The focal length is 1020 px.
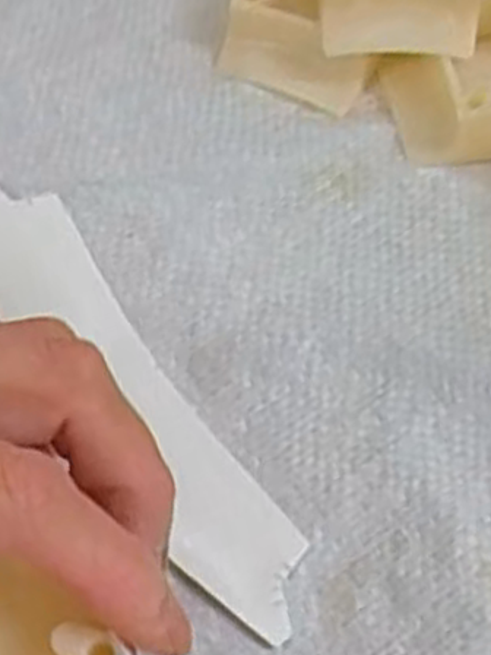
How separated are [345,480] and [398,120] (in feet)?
0.391

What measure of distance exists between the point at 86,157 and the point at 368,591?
15.4cm

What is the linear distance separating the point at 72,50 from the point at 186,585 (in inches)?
7.10

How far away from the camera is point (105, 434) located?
18.0cm

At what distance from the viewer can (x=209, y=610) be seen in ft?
0.816

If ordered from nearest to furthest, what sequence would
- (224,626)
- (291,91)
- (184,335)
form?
(224,626) < (184,335) < (291,91)

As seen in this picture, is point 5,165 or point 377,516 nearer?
point 377,516

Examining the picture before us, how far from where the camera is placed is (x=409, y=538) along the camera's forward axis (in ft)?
0.848

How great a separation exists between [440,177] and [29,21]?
0.466ft

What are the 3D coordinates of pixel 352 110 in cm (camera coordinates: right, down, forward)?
(3.3, -6.6, 32.6)

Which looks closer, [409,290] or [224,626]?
[224,626]

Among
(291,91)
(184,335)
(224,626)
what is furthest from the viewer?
(291,91)

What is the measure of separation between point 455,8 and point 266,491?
0.155 meters

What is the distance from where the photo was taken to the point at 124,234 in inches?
11.92

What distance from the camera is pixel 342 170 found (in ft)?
1.038

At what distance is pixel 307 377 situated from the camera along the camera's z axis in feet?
0.924

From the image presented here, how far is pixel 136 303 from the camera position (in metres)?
0.291

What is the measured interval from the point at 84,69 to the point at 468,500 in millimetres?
180

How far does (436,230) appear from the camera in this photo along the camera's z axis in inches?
12.12

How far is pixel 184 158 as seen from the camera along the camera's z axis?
31.6cm

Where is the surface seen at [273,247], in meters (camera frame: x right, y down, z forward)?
(0.008, -0.023, 0.303)

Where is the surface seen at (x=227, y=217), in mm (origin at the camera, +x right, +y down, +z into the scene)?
(-6, -32, 308)

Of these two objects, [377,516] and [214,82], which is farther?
[214,82]
